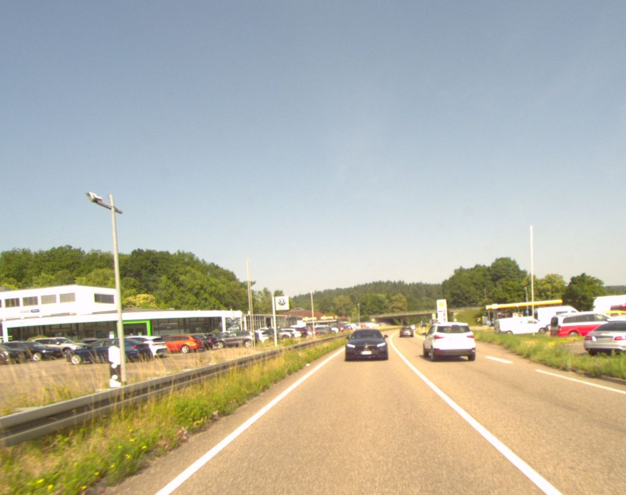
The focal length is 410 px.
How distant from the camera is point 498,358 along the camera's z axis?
689 inches

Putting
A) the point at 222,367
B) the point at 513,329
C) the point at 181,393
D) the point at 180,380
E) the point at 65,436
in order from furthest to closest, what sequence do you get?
the point at 513,329 > the point at 222,367 > the point at 180,380 > the point at 181,393 > the point at 65,436

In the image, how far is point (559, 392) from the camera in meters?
8.56

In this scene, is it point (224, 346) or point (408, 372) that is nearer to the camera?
point (408, 372)

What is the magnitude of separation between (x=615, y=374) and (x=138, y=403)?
1041 cm

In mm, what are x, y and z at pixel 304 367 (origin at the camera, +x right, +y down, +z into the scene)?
(-278, 4569, 15161)

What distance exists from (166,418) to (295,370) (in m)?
8.42

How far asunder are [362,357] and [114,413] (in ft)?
53.5

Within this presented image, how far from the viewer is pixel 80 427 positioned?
4.81 metres

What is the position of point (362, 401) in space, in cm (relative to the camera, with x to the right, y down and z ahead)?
(111, 338, 854)

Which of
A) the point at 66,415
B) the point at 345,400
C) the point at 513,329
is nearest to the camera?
the point at 66,415

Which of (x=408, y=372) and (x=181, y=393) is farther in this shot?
(x=408, y=372)

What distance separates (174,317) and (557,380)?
72.4m

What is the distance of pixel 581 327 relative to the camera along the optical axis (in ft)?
87.1

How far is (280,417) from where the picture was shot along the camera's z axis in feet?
24.3

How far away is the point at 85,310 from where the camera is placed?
232 ft

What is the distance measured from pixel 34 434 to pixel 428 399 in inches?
276

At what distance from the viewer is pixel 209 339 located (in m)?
35.2

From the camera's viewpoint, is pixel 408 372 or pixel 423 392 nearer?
pixel 423 392

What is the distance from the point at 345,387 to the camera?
10.8 m

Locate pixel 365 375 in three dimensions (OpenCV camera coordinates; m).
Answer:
(1.79, 4.24, 12.97)

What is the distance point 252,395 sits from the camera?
892cm

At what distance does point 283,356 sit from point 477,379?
638cm
